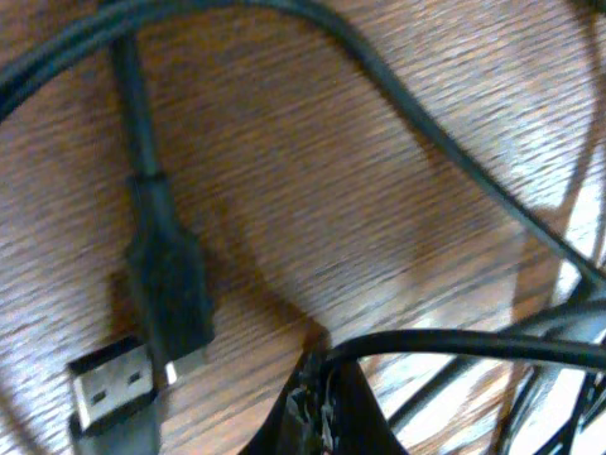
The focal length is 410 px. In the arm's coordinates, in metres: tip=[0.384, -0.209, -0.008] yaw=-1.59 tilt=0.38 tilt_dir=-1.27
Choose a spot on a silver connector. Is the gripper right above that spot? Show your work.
Silver connector: at (112, 372)
Where the gripper would land: (328, 365)
Offset right in the image: about -0.045 m
Offset up in the image: about 0.010 m
Image right, in the arm's axes = (cos(yaw), sin(yaw)) = (cos(-1.59), sin(-1.59)) = (-0.019, -1.000)
Image up, in the arm's axes = (-sin(yaw), cos(yaw)) = (1.000, -0.019)
Move = offset right * image right + offset up * image up = -0.045 * (-0.019, -1.000) + 0.010 * (1.000, -0.019) = (0.011, 0.045) m
Target = tip + move = (0.384, -0.209) + (0.011, 0.045) = (0.395, -0.164) m
Length of the move = sqrt(0.011^2 + 0.045^2) = 0.046 m
Lined up (within 0.02 m)? 0.046 >= 0.02, so no
